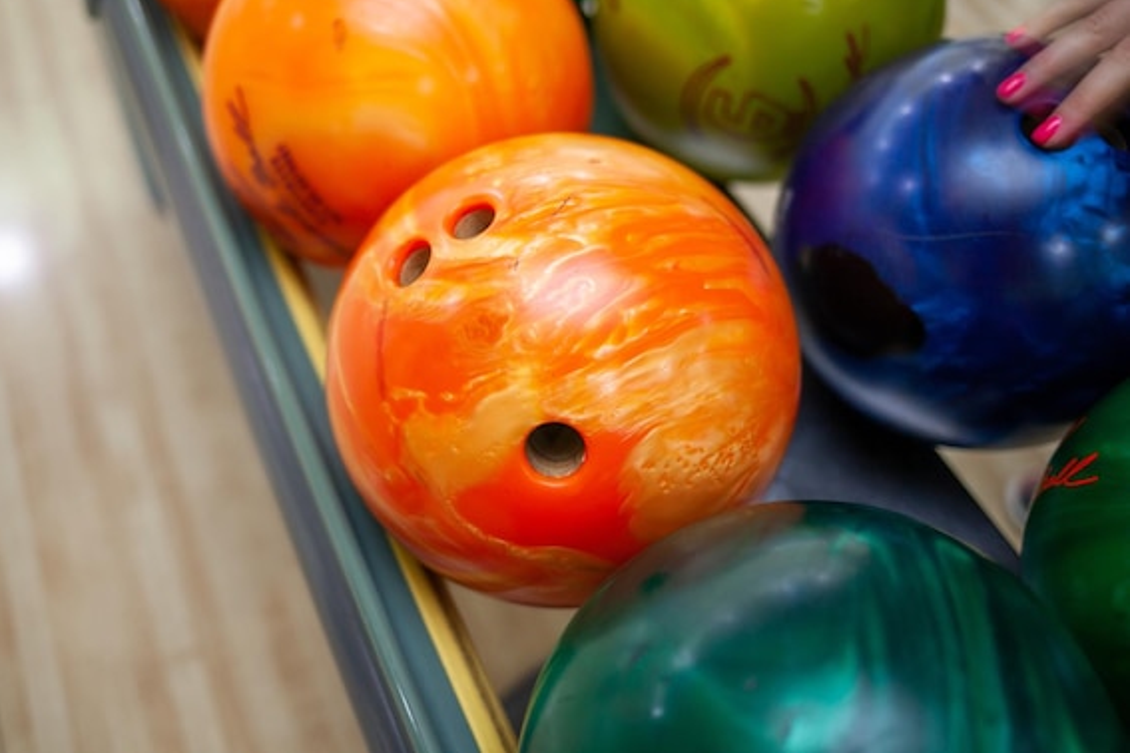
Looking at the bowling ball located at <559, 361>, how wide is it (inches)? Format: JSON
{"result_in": 8.5}

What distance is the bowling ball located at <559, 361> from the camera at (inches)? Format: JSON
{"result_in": 26.5}

